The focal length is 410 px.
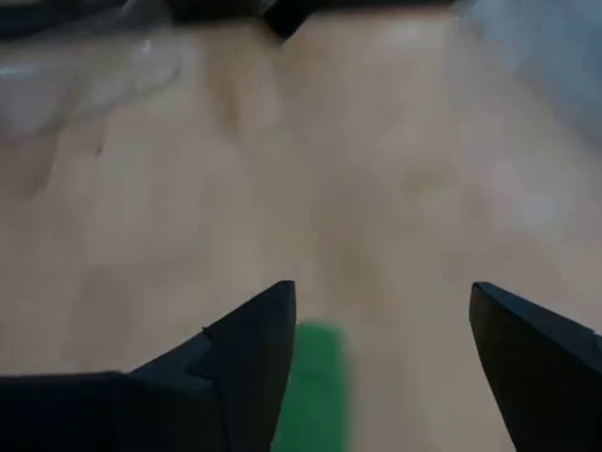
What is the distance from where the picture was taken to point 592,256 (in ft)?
0.97

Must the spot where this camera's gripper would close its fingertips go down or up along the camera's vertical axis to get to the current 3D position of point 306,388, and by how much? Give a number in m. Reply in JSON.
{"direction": "down", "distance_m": 0.080}

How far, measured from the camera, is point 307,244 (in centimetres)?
31.9

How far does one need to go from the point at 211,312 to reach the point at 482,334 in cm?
22.3

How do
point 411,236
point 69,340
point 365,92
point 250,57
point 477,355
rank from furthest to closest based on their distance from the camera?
point 250,57 → point 365,92 → point 411,236 → point 69,340 → point 477,355

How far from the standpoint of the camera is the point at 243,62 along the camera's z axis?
0.49 metres

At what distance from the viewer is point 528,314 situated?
0.259 ft

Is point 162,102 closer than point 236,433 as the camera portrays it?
No

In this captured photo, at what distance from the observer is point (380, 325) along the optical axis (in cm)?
27.2

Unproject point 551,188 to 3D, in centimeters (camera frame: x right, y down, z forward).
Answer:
(22.5, -3.3, 34.3)

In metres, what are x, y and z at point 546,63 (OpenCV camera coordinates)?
(0.304, -0.202, 0.473)

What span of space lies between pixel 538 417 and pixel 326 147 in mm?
338

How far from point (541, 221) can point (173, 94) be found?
1.270 feet

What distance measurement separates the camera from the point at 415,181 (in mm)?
356

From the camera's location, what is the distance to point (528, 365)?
7.3 centimetres

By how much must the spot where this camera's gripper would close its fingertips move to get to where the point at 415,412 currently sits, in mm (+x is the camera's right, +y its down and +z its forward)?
(46, 92, 128)

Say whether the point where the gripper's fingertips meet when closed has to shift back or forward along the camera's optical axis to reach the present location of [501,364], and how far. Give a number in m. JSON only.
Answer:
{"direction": "back", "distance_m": 0.024}

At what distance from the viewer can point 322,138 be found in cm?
39.8

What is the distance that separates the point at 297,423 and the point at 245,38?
46.5 cm

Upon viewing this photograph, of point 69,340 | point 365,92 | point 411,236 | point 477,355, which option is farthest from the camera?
point 365,92

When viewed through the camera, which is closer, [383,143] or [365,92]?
[383,143]

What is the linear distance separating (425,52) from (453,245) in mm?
302

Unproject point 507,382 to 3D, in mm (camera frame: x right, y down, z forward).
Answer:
(43, 33, 81)

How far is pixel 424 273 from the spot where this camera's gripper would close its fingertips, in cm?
20.2

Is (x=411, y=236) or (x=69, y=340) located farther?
(x=411, y=236)

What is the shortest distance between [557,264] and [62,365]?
0.35 metres

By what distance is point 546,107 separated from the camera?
0.42m
